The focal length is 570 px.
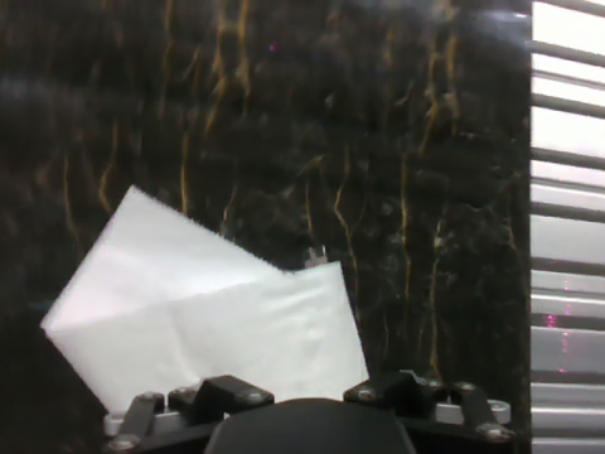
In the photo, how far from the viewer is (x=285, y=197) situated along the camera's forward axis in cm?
35.9

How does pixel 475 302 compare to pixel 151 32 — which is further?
pixel 475 302

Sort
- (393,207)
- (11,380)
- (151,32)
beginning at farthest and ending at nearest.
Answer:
(393,207), (151,32), (11,380)

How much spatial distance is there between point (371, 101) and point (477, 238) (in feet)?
0.386

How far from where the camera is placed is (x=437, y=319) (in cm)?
37.6

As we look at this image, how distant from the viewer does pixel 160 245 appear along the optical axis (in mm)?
337

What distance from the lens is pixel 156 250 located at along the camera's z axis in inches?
13.22

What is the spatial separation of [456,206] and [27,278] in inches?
10.60

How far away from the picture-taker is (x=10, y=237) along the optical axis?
32.7 centimetres

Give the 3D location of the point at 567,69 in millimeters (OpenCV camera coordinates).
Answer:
(193, -114, 409)

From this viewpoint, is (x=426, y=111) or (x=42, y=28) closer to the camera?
(x=42, y=28)

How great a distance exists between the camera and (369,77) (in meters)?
0.375

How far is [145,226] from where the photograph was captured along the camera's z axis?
0.338 meters

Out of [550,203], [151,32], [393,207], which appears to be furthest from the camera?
[550,203]

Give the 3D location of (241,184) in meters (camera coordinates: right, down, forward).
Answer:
(-0.038, -0.026, 0.354)

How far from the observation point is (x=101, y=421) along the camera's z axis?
331 millimetres

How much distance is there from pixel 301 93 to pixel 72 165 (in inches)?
5.71

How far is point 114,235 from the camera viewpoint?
13.18 inches

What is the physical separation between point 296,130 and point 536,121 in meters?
0.175

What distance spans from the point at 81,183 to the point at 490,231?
264 mm

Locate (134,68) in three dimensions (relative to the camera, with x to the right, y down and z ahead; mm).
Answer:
(-101, -95, 344)

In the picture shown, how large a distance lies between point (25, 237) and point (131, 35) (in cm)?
13.3

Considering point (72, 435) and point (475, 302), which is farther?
point (475, 302)
